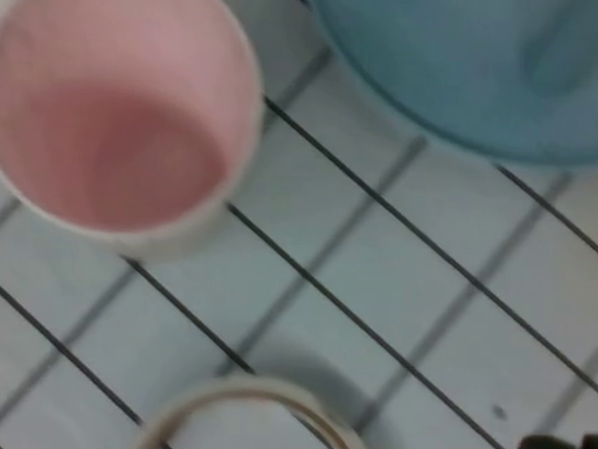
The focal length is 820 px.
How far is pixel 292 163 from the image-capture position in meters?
0.330

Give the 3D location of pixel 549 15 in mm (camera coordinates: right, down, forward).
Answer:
(101, -84, 351)

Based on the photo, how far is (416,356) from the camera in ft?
1.025

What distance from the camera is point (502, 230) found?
0.328 m

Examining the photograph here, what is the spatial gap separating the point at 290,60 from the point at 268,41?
0.49 inches

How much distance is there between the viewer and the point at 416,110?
33.6cm

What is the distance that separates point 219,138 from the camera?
0.315 metres

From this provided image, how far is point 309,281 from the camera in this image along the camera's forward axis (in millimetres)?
318

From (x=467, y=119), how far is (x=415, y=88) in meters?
0.024

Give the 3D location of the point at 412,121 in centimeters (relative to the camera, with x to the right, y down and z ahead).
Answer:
(4.4, -4.0, 33.1)

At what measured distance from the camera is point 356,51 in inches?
13.42

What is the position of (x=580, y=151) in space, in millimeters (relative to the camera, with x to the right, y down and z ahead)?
(109, -28, 336)

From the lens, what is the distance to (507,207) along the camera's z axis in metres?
0.330

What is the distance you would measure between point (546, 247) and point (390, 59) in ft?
0.315

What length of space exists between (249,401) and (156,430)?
37 millimetres

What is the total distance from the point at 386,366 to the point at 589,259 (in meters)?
0.089

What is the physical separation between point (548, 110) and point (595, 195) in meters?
0.038

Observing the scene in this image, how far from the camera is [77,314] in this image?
30.9 cm
